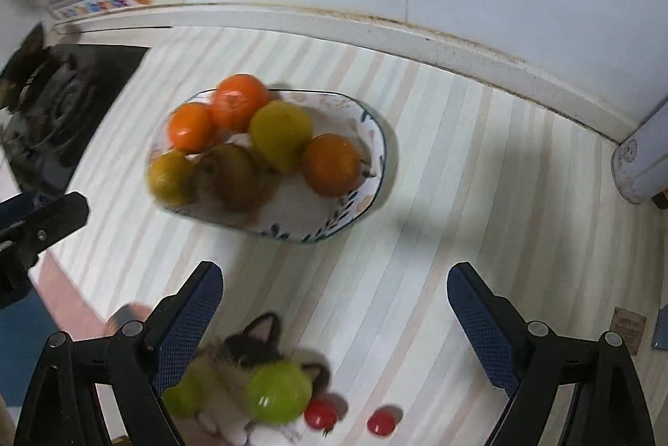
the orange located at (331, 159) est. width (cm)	4.9
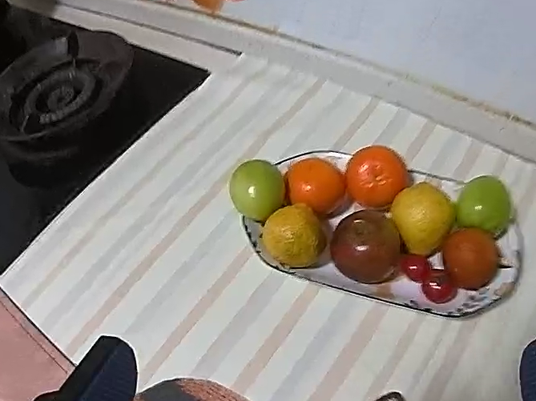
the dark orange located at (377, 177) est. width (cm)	6.1
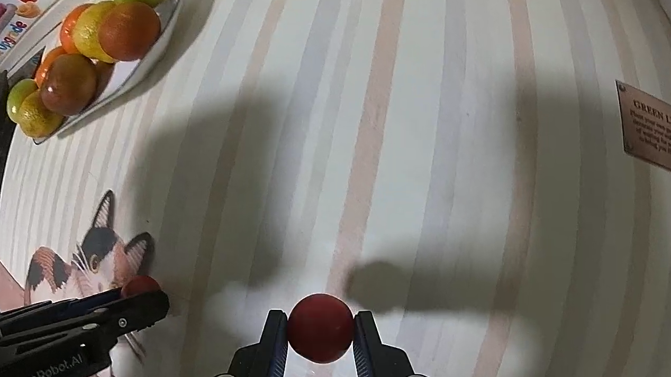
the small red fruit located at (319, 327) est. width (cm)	2.4
